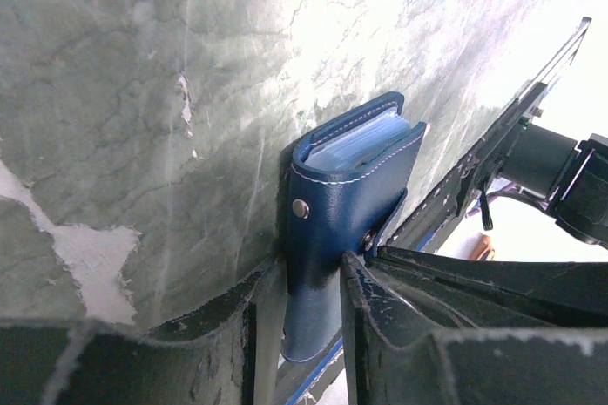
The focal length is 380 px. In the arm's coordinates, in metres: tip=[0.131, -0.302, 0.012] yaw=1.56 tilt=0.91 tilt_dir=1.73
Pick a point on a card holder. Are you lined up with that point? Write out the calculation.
Card holder: pixel (354, 157)
Spot straight below the gripper: (311, 255)
Offset right in the picture ≈ 0.020 m
Offset up in the picture ≈ 0.038 m
Picture right, in the arm's axes = (cos(yaw), sin(yaw)) = (cos(1.56), sin(1.56)) = (0.011, 1.000)
Picture up, in the arm's axes = (-sin(yaw), cos(yaw)) = (-1.000, 0.011)
Move = offset right · picture right + offset up · picture up = 0.020 · (0.011, 1.000) + 0.038 · (-1.000, 0.011) = (-0.038, 0.020) m
Goal = tip + move = (0.131, -0.302) + (-0.038, 0.020) = (0.093, -0.282) m
Length of the move = √((-0.038)² + 0.020²) = 0.043 m
Lined up (within 0.02 m)? 0.043 ≥ 0.02, so no
